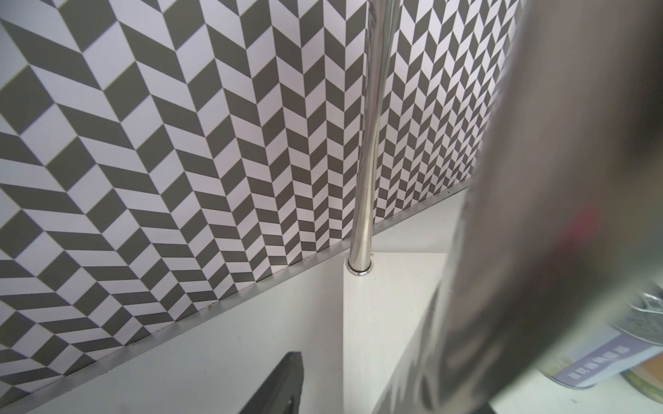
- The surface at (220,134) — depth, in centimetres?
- 24.1 cm
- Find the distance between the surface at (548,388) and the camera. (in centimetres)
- 22.1 cm
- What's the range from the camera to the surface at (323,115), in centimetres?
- 28.6 cm
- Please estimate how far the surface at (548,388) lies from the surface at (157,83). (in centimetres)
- 45.0 cm
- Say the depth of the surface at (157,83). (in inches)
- 8.0 in
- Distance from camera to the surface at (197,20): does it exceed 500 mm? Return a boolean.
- false
